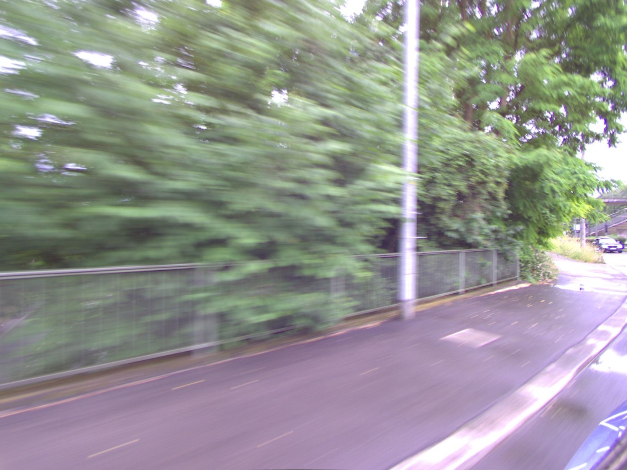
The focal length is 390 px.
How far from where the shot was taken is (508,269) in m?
11.2

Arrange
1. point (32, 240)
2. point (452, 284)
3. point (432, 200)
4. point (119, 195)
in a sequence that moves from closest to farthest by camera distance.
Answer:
point (119, 195), point (32, 240), point (452, 284), point (432, 200)

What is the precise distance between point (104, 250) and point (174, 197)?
113cm

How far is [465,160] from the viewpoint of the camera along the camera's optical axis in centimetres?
887

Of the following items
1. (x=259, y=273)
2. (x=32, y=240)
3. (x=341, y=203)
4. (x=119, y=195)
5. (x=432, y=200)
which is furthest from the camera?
(x=432, y=200)

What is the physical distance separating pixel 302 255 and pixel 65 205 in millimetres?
2628

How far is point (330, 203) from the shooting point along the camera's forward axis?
5.27m

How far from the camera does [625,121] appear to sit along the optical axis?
1437cm

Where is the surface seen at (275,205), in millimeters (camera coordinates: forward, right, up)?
(4659, -464, 346)

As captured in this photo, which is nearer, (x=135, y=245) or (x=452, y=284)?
(x=135, y=245)

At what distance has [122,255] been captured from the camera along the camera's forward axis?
3764 mm

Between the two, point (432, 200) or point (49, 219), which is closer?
point (49, 219)

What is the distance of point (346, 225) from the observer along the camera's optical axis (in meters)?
5.70

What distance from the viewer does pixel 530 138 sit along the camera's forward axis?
46.3 ft

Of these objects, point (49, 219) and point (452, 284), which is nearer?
point (49, 219)

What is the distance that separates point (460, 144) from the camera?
9.01m

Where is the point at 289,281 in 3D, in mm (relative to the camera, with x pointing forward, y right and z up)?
(5099, -323, -589)

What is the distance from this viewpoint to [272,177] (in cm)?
458

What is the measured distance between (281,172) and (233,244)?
151cm

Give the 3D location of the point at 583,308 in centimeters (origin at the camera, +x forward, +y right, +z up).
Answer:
(767, 518, -136)

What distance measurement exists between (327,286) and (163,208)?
11.2 ft

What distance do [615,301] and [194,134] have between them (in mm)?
9136

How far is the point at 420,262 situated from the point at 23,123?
7.73 m
